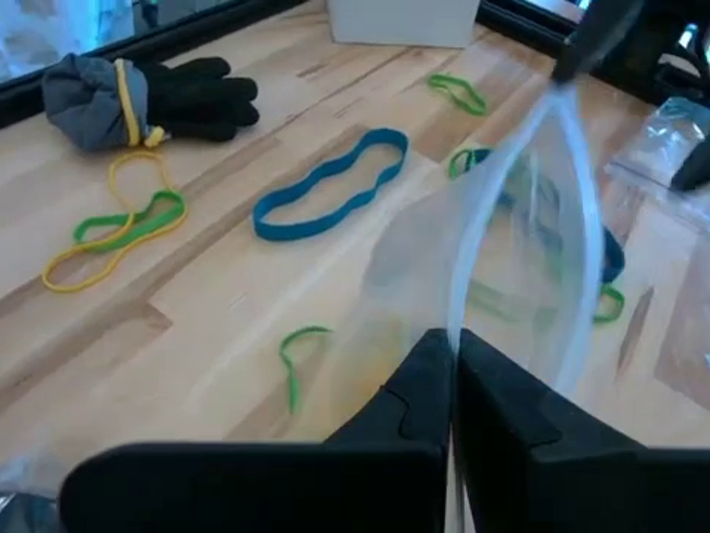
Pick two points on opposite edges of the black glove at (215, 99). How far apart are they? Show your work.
Physical size ≈ 8.8 cm
Edges: (148, 106), (257, 95)
Size in the image = √((257 − 148)² + (106 − 95)²) = 110 px
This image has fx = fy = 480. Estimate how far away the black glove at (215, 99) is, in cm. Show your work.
Distance from the camera = focal length × physical size ÷ size in the image = 480 × 8.8 ÷ 110 = 38.4 cm
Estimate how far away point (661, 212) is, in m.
0.43
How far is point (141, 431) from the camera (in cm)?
25.0
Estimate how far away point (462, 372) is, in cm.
8.6
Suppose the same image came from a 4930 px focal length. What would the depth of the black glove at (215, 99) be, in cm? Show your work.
Distance from the camera = focal length × physical size ÷ size in the image = 4930 × 8.8 ÷ 110 = 394.4 cm
